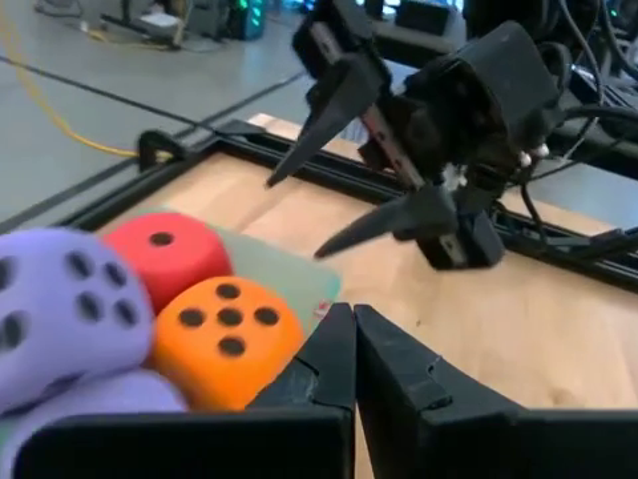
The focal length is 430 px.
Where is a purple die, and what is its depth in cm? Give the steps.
Position in the image: (35, 319)
Endpoints: (1, 235), (58, 391)
Size in pixels = sqrt((58 - 1)^2 + (391 - 235)^2) = 166 px
Actual size: about 7.9 cm
Depth = focal length * actual size / size in pixels = 430 * 7.9 / 166 = 20.5 cm
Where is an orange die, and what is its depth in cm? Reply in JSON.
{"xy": [226, 326], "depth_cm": 26.1}
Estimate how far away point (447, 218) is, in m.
0.25
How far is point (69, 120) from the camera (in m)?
2.43
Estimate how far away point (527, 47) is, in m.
0.23
